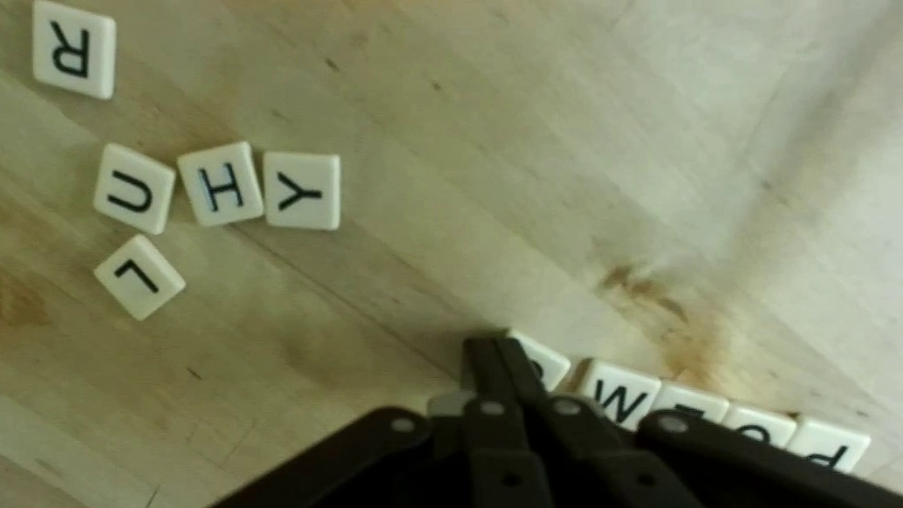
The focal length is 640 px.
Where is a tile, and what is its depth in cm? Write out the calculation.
Position in the image: (75, 33)
Edges: (33, 39), (115, 60)
Size in the image = sqrt((115 - 33)^2 + (60 - 39)^2) = 85 px
Physical size: about 1.9 cm
Distance from the camera = focal length * physical size / size in the image = 640 * 1.9 / 85 = 14.3 cm
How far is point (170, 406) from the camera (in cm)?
19.8
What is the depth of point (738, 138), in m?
0.145
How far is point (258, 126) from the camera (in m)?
0.158
